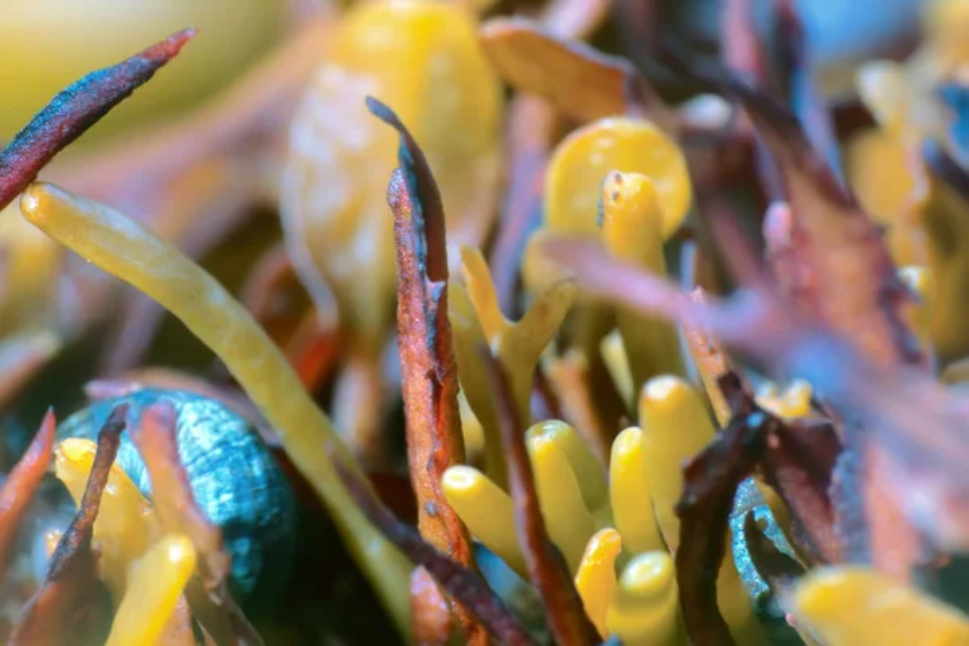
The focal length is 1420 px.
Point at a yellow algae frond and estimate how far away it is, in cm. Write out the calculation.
Position in the image: (238, 356)
Edge pixels: (47, 184), (409, 624)
Apparent size = √((409 - 47)² + (624 - 184)²) = 570 px
Physical size ≈ 1.9 cm
Distance from the camera = focal length · physical size / apparent size = 1420 · 1.9 / 570 = 4.7 cm
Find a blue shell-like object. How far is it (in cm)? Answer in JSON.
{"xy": [217, 483], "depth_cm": 4.7}
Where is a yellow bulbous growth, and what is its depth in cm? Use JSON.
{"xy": [608, 157], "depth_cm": 5.5}
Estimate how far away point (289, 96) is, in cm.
7.6
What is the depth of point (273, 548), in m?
0.047
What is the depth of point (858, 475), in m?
0.041
